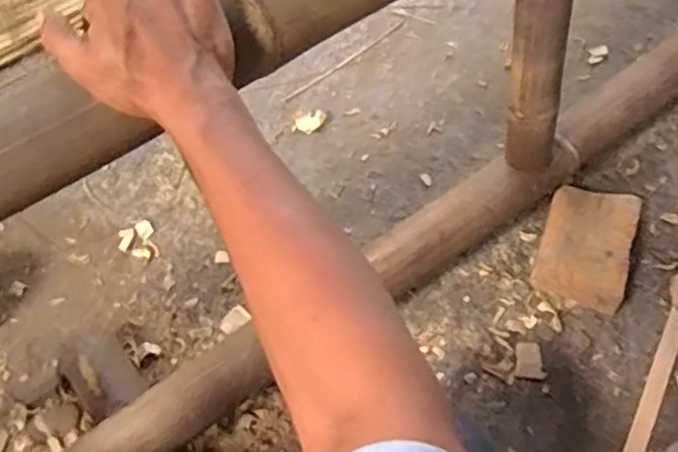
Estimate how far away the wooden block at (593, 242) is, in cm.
92.5
